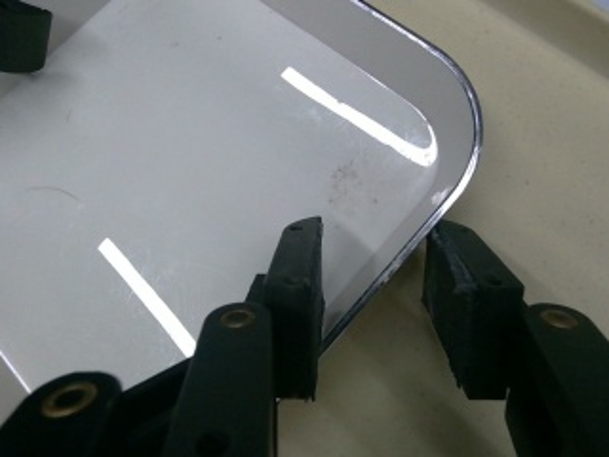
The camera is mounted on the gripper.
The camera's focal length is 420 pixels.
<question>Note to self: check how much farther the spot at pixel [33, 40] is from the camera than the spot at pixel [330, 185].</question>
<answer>Roughly 0.038 meters.</answer>
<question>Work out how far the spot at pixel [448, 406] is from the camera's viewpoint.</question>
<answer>Roughly 0.098 meters.</answer>
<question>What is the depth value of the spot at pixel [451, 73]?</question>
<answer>Roughly 0.092 meters.</answer>
